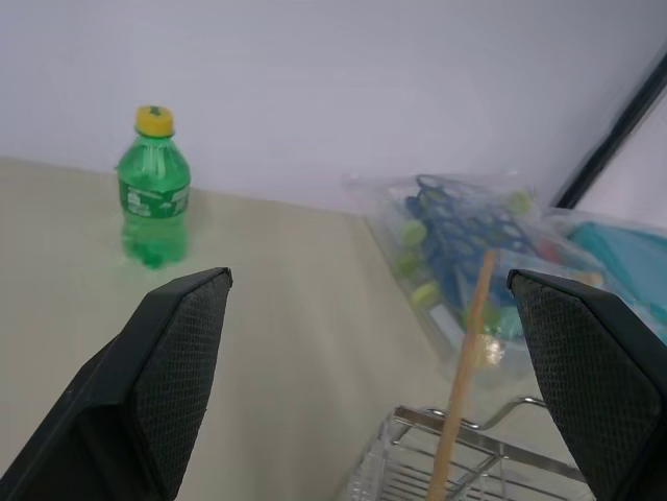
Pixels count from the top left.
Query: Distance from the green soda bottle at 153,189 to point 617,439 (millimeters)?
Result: Somewhere around 376 mm.
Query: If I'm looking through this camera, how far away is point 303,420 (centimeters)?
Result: The depth is 33.9 cm.
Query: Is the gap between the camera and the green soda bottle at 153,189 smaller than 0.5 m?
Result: Yes
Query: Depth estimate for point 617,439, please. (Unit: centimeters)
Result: Close to 6.4 cm.
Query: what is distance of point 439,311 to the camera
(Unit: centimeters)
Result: I'd estimate 45.1 cm.
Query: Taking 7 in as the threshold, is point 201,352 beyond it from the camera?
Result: No
